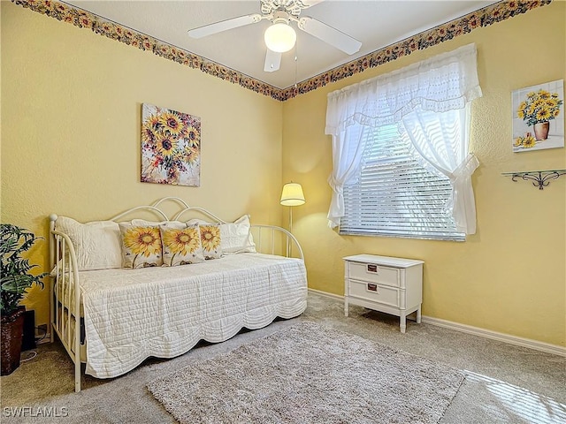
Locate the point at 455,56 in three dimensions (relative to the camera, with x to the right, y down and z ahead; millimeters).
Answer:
(1417, -1285, 2564)

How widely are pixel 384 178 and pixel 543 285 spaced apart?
1.49 m

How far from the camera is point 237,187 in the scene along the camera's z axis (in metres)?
3.66

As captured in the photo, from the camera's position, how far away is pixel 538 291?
87.0 inches

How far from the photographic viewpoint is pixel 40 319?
2.34m

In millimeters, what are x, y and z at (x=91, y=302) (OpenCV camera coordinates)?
(-1056, 500, 1718)

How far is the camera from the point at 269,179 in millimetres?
4020

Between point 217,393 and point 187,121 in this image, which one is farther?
point 187,121

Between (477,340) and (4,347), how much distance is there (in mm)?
3149

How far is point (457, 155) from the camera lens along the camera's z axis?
2555 millimetres

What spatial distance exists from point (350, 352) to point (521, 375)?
990 mm

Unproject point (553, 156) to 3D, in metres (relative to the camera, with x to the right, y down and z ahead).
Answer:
(1.87, -0.38, 2.15)

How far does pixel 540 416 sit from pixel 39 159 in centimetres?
347

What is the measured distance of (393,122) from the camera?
2.93m

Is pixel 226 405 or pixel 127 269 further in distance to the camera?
pixel 127 269

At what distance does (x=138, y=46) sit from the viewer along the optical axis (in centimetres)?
285

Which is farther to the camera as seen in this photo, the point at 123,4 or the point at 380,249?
the point at 380,249

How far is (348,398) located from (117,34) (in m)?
3.29

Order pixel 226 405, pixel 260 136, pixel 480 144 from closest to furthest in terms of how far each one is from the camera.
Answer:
pixel 226 405, pixel 480 144, pixel 260 136

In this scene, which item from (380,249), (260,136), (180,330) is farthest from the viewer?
(260,136)

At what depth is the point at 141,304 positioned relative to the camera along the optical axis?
1903 millimetres

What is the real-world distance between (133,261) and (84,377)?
33.3 inches

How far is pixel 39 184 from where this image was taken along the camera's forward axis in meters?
2.35
